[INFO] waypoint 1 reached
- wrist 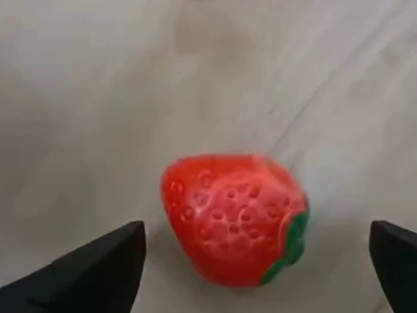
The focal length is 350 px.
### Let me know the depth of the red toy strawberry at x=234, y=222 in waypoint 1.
9.3 centimeters.

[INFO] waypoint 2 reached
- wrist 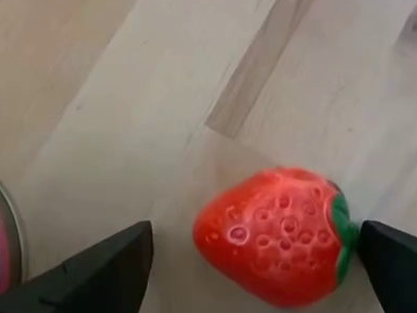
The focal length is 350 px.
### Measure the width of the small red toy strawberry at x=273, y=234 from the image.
4.0 centimeters.

